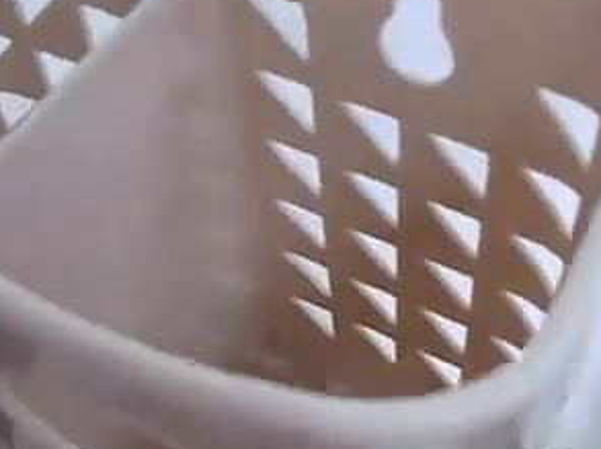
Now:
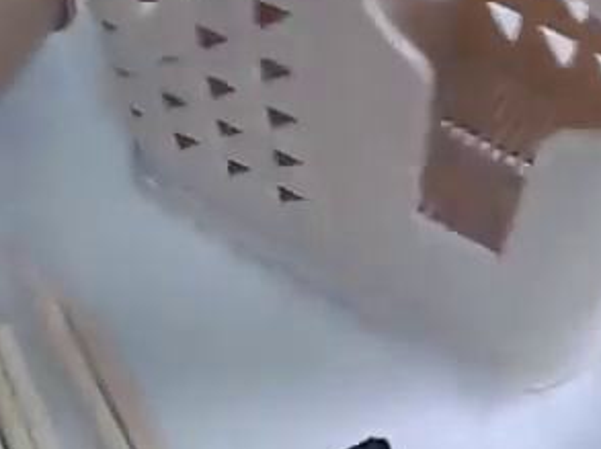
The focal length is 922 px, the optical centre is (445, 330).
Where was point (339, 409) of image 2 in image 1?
out of view
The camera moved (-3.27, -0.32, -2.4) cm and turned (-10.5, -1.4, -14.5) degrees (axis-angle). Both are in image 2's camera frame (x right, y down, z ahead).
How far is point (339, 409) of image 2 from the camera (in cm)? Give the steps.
In image 1: out of view, so can't triangulate
Estimated depth ≈ 24.3 cm
